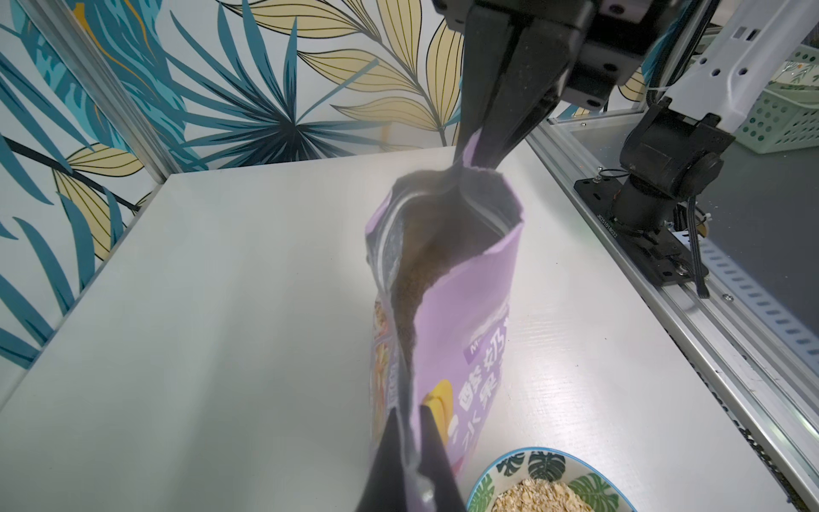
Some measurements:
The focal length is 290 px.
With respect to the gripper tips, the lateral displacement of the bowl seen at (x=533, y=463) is 9.0 centimeters right.
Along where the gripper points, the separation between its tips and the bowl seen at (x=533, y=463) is 5.9 centimeters.
